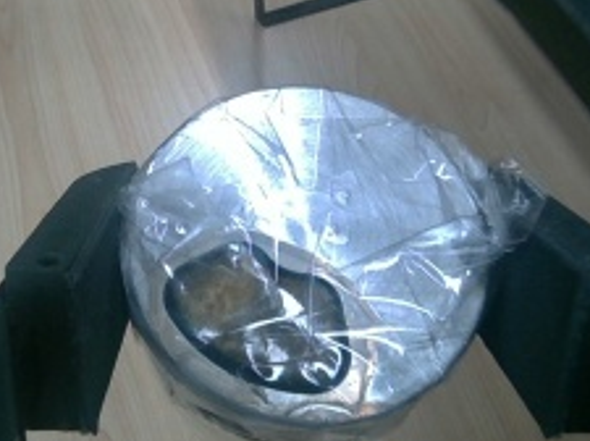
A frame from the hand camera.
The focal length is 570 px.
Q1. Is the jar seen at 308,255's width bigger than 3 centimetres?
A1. Yes.

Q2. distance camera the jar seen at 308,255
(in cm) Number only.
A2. 8.3

